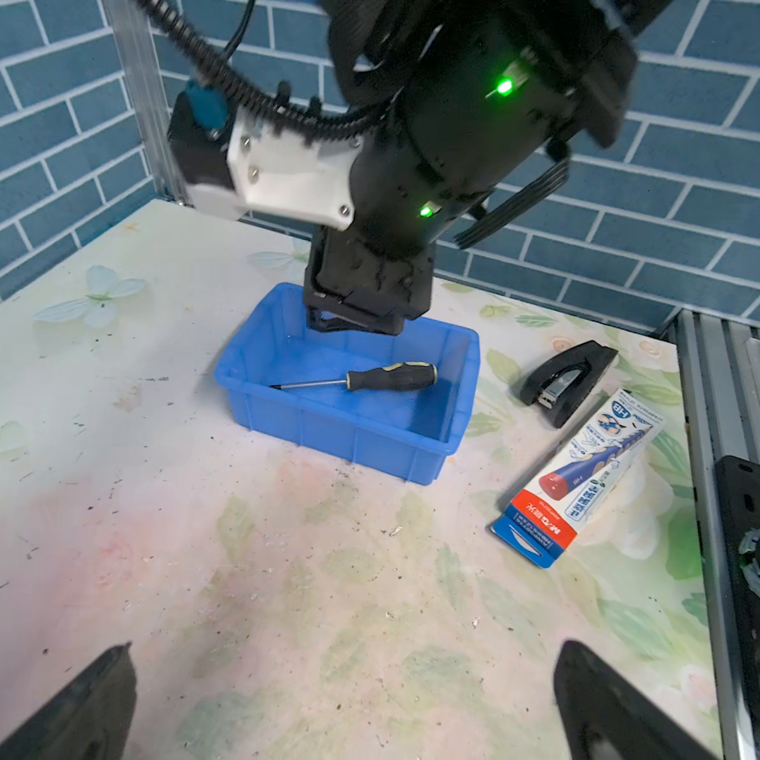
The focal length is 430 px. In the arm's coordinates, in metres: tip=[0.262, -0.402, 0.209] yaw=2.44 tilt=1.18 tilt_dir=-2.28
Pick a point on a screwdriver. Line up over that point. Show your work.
Screwdriver: at (381, 380)
Where the gripper would land: (327, 742)
Offset right in the picture ≈ 0.044 m
Offset up in the picture ≈ 0.250 m
Picture right, in the arm's axes = (cos(yaw), sin(yaw)) = (cos(2.44), sin(2.44)) = (-0.764, 0.645)
Picture up, in the arm's axes = (-sin(yaw), cos(yaw)) = (-0.645, -0.764)
Move = offset right * picture right + offset up * picture up = 0.044 * (-0.764, 0.645) + 0.250 * (-0.645, -0.764) = (-0.195, -0.163) m
New position = tip + move = (0.262, -0.402) + (-0.195, -0.163) = (0.067, -0.565) m
Distance to move = sqrt((-0.195)^2 + (-0.163)^2) = 0.254 m
Lined up already (within 0.02 m)? 0.254 >= 0.02, so no
